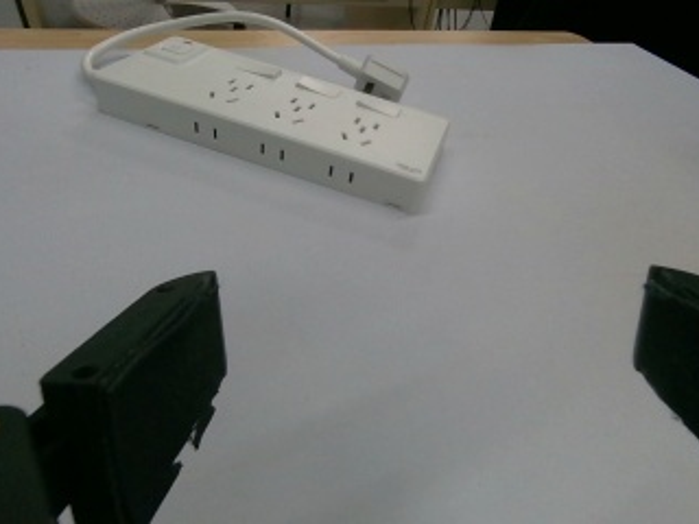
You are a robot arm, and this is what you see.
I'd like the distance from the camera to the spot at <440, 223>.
About 28.0cm.

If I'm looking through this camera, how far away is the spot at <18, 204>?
About 24.4cm.

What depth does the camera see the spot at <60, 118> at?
About 30.3cm.

